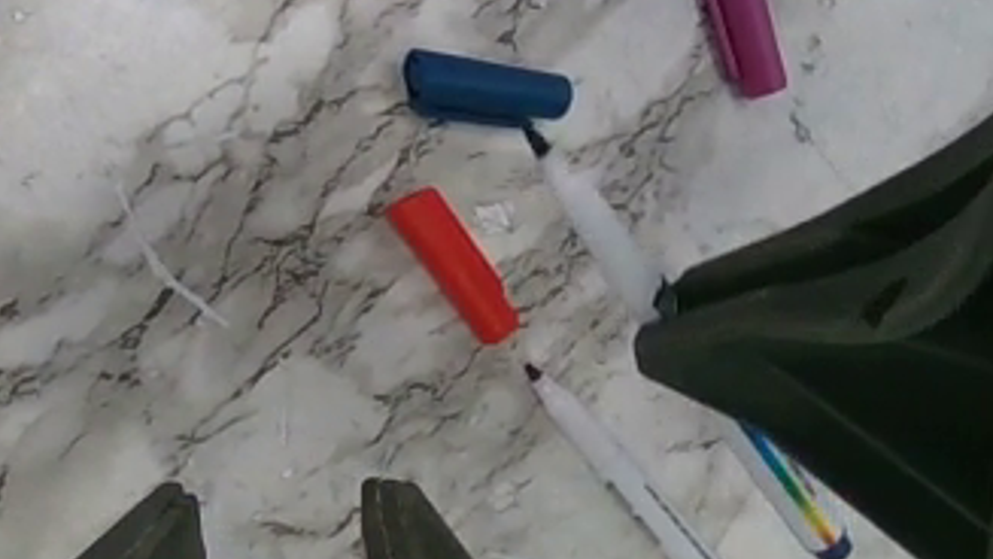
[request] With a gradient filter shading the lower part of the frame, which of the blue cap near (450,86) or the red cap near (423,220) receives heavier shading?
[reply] The red cap
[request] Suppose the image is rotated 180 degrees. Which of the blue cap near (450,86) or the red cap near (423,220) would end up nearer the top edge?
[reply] The red cap
